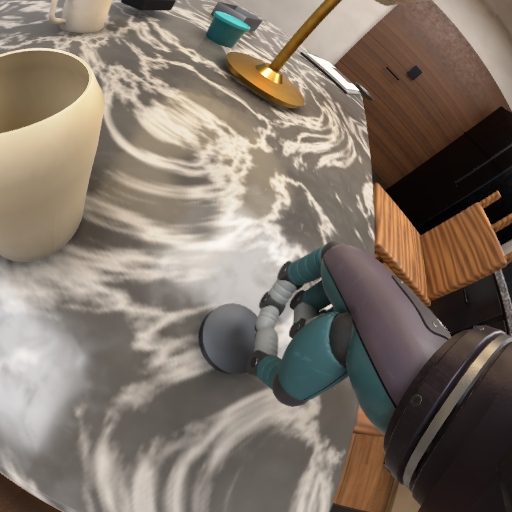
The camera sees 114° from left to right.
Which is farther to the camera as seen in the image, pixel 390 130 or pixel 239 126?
pixel 390 130

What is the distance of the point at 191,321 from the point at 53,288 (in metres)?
0.105

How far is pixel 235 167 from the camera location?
290mm

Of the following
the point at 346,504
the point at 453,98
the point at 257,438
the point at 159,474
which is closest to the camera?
the point at 159,474

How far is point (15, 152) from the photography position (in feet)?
0.206

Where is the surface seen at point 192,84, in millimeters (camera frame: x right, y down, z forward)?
(-98, -264, 327)

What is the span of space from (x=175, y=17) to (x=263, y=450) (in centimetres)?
87.0

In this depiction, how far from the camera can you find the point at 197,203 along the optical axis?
23.7 centimetres

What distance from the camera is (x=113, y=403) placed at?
0.423 ft

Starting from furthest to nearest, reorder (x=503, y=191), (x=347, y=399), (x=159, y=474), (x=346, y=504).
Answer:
(x=503, y=191)
(x=346, y=504)
(x=347, y=399)
(x=159, y=474)

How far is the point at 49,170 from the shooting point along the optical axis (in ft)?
0.268

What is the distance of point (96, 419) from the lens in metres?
0.117

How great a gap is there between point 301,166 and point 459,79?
312.5 cm

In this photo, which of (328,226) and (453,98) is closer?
(328,226)

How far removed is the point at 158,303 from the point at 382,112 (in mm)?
3211

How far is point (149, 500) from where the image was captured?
105mm

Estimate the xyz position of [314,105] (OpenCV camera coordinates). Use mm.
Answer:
(153, -394, 583)

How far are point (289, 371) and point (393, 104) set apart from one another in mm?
3227

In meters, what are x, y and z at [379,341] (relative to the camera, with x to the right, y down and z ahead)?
(0.040, 0.028, 0.073)

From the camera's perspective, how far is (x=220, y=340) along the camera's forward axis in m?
0.179

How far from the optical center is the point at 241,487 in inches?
5.54

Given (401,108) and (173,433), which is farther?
(401,108)

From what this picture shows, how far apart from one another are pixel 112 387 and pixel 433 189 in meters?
2.772
